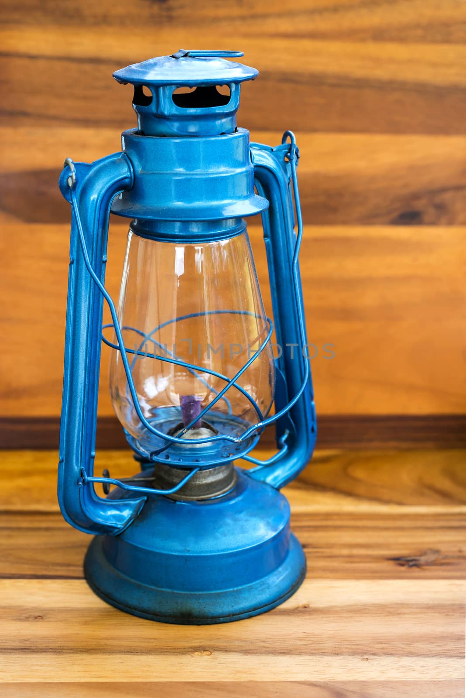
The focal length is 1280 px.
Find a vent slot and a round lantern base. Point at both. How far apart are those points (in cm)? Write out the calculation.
Vent slot: at (201, 96), depth ≈ 55.8 cm
Round lantern base: at (201, 558), depth ≈ 56.8 cm
Difference in the image plane ≈ 20.3 cm
Depth difference = 56.8 − 55.8 = 1.0 cm
Total distance = √(difference in the image plane² + depth difference²) = √(20.3² + 1.0²) = 20.3 cm
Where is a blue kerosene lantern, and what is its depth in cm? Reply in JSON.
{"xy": [187, 352], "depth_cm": 57.2}
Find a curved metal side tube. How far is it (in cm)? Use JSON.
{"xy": [86, 348], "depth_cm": 54.3}
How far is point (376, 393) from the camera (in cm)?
72.3
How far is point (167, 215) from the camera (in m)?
0.527
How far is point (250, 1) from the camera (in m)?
0.651
